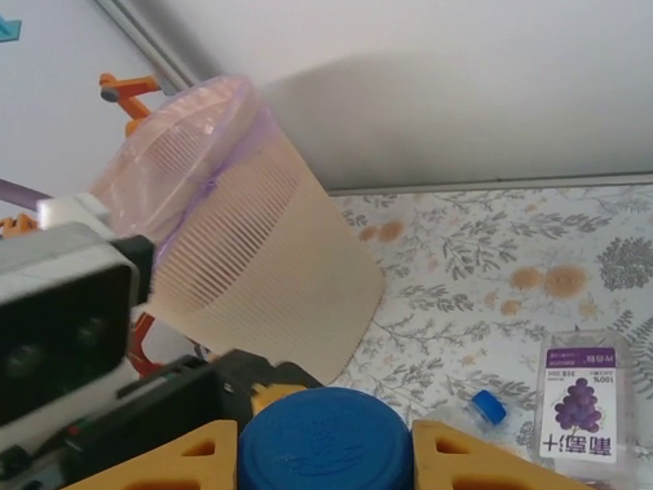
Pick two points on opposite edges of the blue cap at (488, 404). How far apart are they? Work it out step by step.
Real size ≈ 2.9 cm
Opposite edges: (477, 394), (502, 418)
Apparent size = √((502 - 477)² + (418 - 394)²) = 35 px
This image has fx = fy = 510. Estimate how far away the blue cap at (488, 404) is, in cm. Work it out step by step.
Distance from the camera = focal length · real size / apparent size = 510 · 2.9 / 35 = 42.3 cm
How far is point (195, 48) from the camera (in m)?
0.808
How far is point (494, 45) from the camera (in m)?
0.535
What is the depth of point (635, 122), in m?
0.525
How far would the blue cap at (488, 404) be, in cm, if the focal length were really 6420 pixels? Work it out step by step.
Distance from the camera = focal length · real size / apparent size = 6420 · 2.9 / 35 = 531.9 cm
